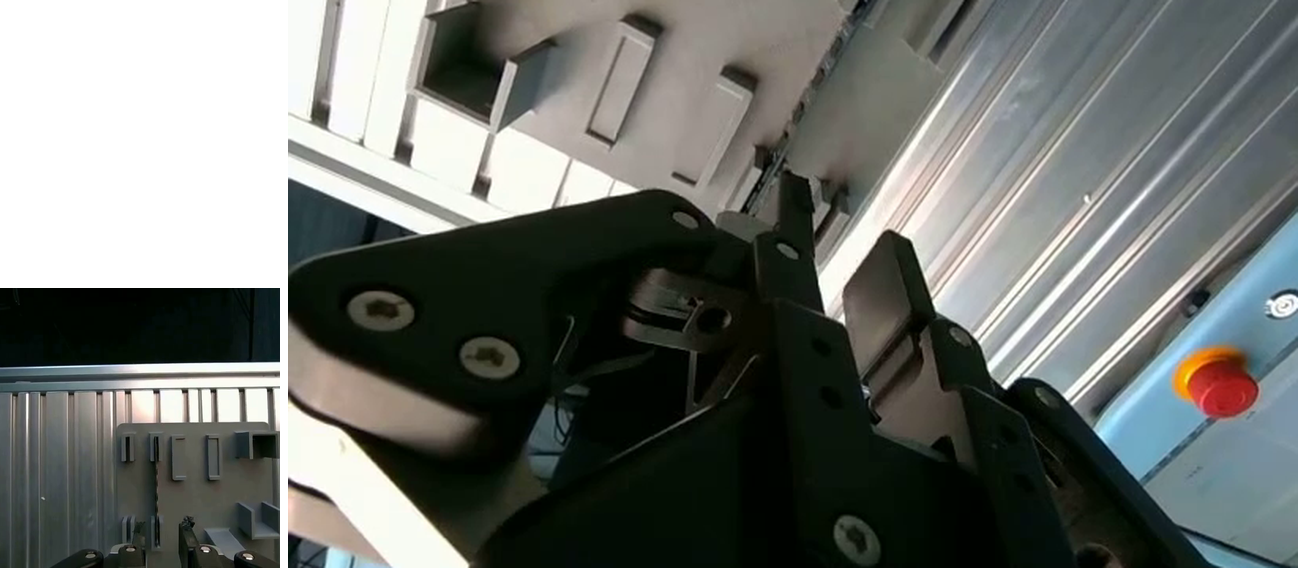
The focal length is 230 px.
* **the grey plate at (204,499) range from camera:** 30.5 centimeters
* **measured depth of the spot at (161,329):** 114.0 centimeters
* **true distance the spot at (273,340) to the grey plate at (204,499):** 112.5 centimeters
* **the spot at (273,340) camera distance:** 111.8 centimeters
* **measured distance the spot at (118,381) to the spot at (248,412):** 18.5 centimeters
